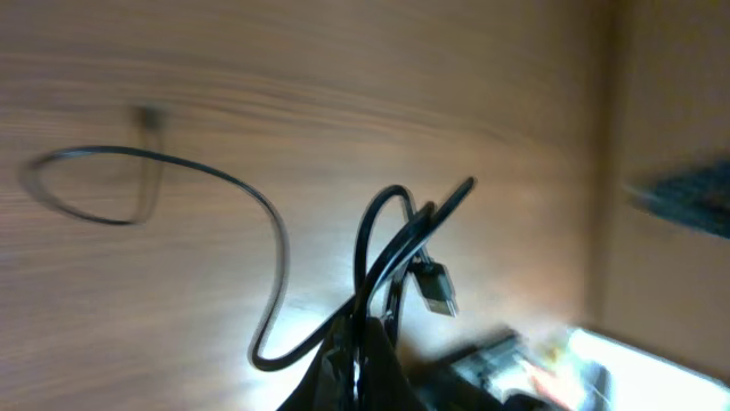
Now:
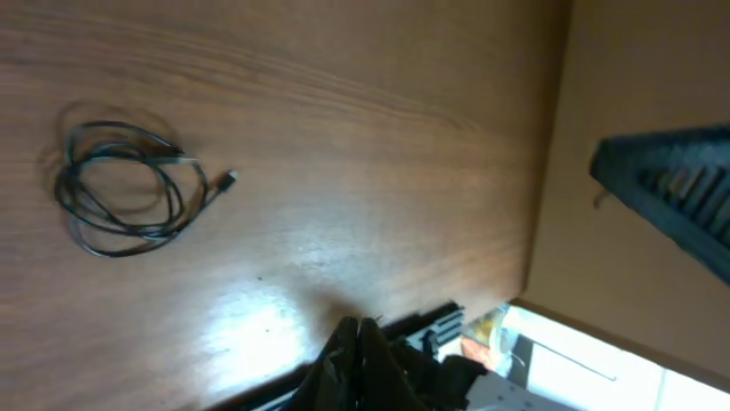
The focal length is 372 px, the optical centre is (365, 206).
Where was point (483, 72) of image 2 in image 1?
[527, 83]
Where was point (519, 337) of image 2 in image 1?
[591, 366]
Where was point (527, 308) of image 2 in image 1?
[595, 331]
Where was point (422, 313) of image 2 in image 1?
[478, 343]
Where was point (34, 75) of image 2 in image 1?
[82, 118]
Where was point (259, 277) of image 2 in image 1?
[296, 305]
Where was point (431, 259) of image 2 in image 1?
[481, 283]
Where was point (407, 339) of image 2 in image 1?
[457, 371]
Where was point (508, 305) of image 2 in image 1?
[572, 327]
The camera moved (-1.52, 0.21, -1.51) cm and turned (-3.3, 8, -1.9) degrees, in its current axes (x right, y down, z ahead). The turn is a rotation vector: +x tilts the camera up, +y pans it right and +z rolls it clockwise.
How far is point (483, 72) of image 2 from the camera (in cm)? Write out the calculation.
Same point in image 1: (527, 83)
Lens distortion: small
With the camera's turn undone = (527, 83) rotated by (3.3, -8, 1.9) degrees = (475, 70)
Disparity in x = 475 − 483 = -8 px, too small to triangulate
Estimated depth ≈ 62.0 cm
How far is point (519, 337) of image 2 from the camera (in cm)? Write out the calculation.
Same point in image 1: (591, 366)
Lens distortion: small
With the camera's turn undone = (591, 366) rotated by (3.3, -8, 1.9) degrees = (517, 337)
Disparity in x = 517 − 519 = -2 px, too small to triangulate
Estimated depth ≈ 256.6 cm
